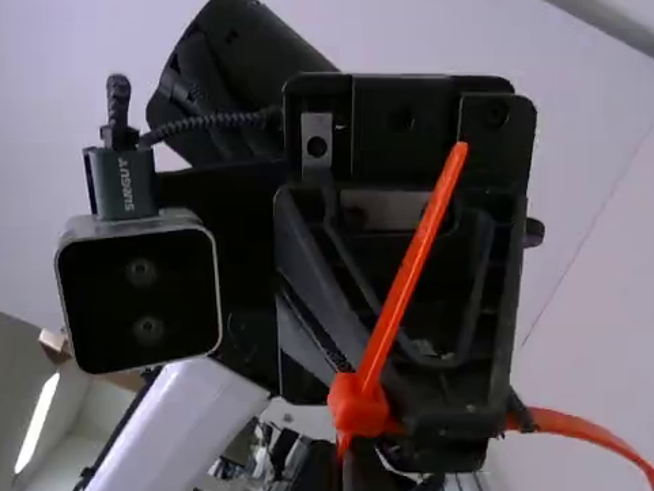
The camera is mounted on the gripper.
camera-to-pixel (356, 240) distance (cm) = 13.0
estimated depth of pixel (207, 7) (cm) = 20.7
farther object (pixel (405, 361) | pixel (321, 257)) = pixel (321, 257)
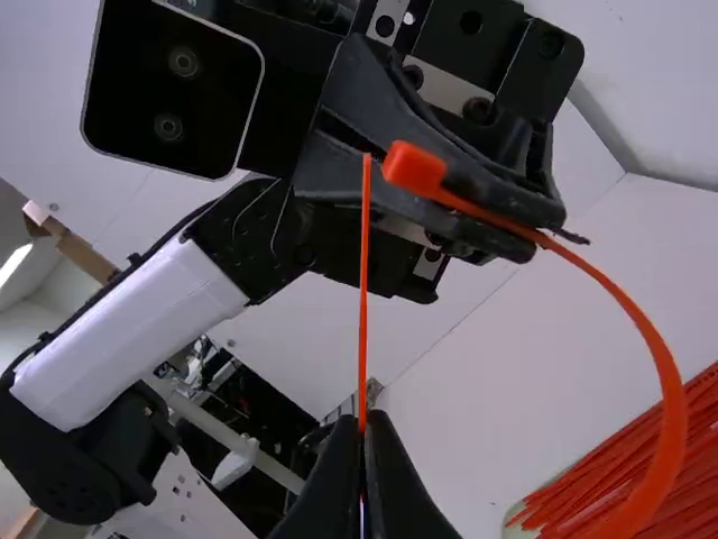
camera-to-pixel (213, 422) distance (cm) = 120.0
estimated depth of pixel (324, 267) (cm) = 14.9
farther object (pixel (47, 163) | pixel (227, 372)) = pixel (227, 372)
